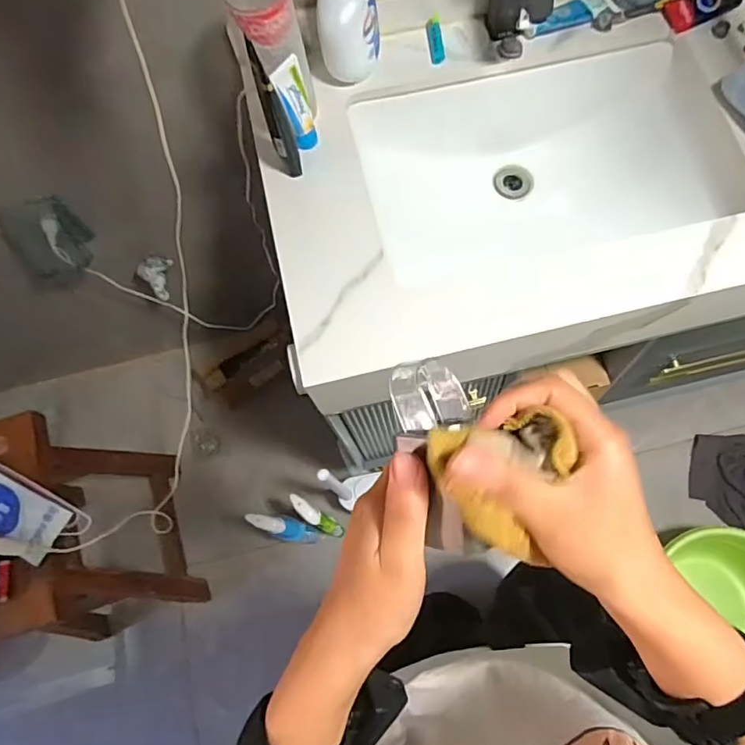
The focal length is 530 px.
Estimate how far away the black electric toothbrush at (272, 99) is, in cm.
66.3
